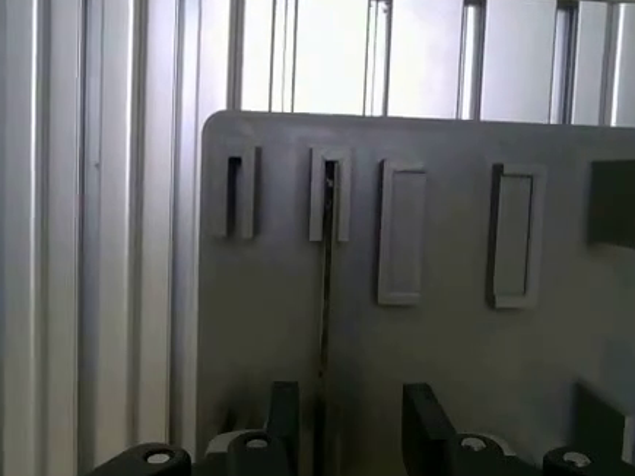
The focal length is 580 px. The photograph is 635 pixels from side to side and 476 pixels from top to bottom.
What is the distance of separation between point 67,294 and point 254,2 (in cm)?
14.7

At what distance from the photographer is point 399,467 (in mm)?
247

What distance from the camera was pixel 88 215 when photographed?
0.24 metres

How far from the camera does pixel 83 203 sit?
24.3cm

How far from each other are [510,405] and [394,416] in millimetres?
49

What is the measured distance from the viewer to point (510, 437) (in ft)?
0.81

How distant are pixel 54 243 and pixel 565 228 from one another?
0.706ft

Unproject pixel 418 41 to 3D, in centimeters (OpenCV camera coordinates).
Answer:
(4.2, -8.2, 23.9)

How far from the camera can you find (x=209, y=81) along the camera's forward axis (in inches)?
9.38

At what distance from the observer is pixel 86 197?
0.24 meters

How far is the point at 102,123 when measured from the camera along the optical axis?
0.783ft

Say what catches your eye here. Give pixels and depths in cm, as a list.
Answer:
- fixture plate [572, 335]: 24.5 cm

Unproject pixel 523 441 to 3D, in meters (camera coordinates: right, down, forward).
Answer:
(0.088, 0.087, 0.248)

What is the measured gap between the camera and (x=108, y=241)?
0.24 meters

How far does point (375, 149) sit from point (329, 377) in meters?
0.10
